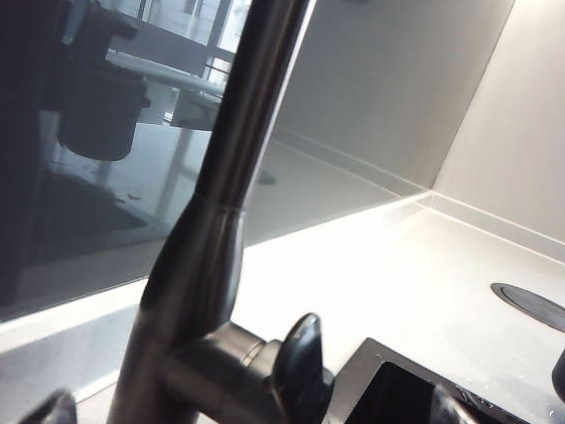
The range from the camera to point 401,365 is 0.40 metres.
Measured from the camera, the closer of point 120,60 and point 312,260 is point 120,60.
The camera is separated from point 394,124 by 0.73 metres.
From where the picture was taken, point 180,201 is about 0.32 metres away.
The estimated depth of point 354,251 from the camera is 0.71 metres.
From the viewpoint of this photo, point 418,209 is 1.20 metres away.
